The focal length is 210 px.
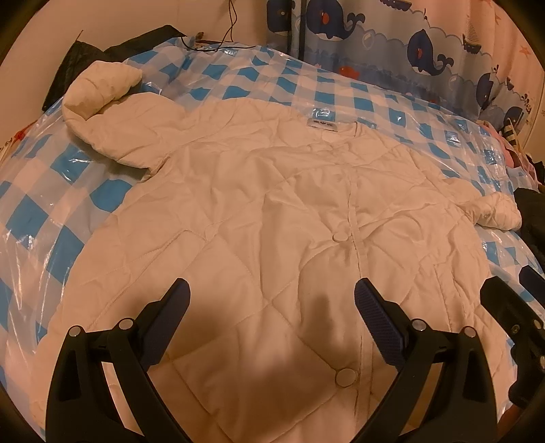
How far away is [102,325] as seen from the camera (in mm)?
115

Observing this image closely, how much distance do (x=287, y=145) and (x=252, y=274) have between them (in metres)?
0.210

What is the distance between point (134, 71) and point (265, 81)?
311 mm

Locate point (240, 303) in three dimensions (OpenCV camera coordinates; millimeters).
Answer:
(-22, 59, 145)

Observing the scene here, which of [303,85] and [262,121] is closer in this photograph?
[262,121]

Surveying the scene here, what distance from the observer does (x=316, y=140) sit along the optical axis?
32.5cm

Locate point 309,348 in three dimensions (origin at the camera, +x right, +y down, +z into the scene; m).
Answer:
(0.027, 0.087, 0.125)

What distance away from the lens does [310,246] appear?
178 mm

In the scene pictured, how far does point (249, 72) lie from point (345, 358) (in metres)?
0.591

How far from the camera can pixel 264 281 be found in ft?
0.518

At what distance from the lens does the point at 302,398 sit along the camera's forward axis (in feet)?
0.331

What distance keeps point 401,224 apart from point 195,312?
0.210 meters

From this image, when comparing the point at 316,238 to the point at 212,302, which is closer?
the point at 212,302

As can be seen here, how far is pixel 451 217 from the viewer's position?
211mm

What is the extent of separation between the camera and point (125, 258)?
161 millimetres

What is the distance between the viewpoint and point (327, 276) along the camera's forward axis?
0.161m

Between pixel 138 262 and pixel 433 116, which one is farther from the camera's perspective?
pixel 433 116
